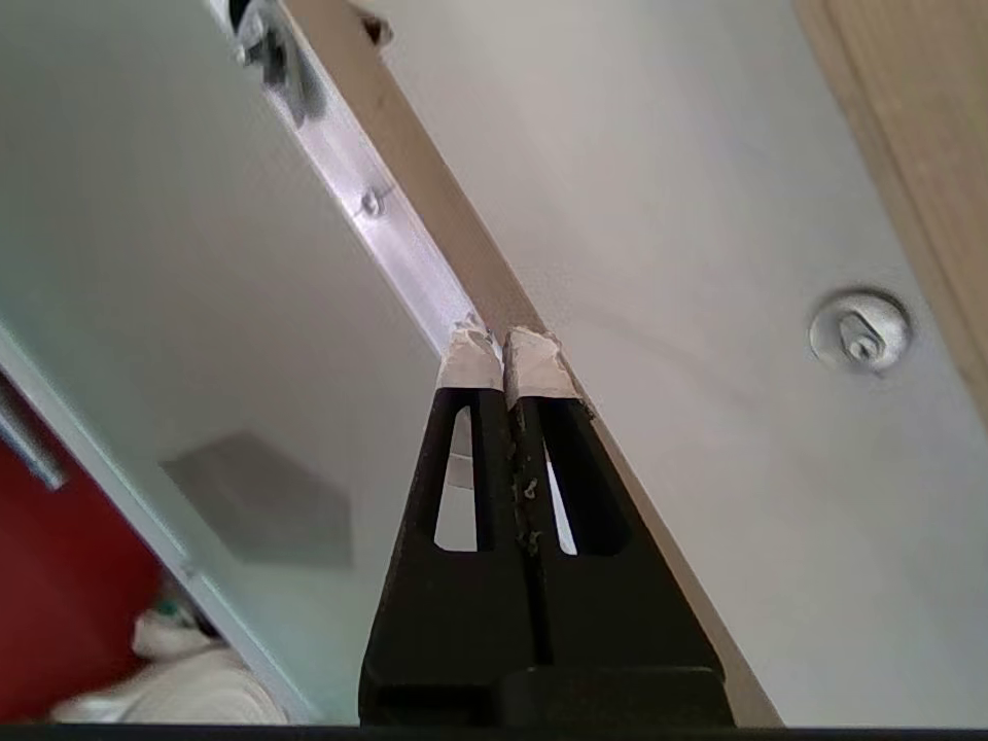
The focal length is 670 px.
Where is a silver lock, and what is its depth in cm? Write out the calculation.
Position in the image: (858, 325)
Edge pixels: (852, 372), (869, 289)
Apparent span = √((869 - 852)² + (372 - 289)²) = 85 px
Actual span ≈ 4.9 cm
Depth = focal length × actual span / apparent span = 670 × 4.9 / 85 = 38.6 cm
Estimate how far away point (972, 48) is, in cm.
18.1
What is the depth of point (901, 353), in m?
0.361
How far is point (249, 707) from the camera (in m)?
0.706
